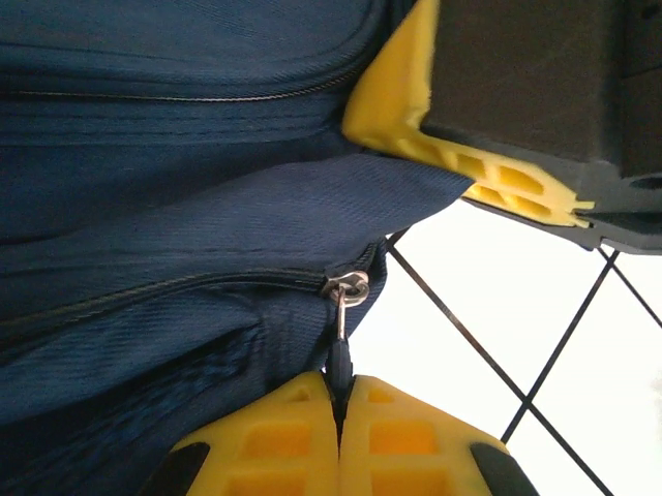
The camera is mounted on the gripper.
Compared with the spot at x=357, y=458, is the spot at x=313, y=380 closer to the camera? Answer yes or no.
No.

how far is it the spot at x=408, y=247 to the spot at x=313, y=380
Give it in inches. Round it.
About 4in.

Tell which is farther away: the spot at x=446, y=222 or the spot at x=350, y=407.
The spot at x=446, y=222.

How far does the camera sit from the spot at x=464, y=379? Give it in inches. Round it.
About 7in.

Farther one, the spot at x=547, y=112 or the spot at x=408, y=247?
The spot at x=408, y=247.

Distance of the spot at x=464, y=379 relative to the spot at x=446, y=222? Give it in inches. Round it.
About 3in.

